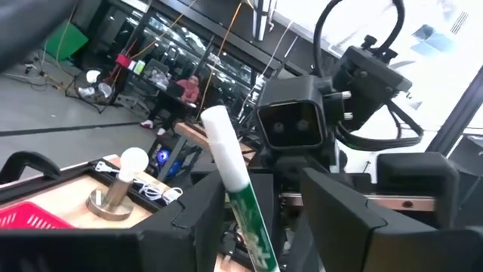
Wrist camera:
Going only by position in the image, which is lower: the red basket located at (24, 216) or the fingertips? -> the red basket located at (24, 216)
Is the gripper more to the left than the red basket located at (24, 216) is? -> no
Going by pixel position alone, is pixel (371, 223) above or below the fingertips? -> below
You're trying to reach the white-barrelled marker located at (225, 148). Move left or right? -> left
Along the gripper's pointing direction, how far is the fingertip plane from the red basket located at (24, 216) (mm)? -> about 203 mm
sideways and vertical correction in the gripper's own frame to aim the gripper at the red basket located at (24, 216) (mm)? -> 338 mm to the left, 178 mm down
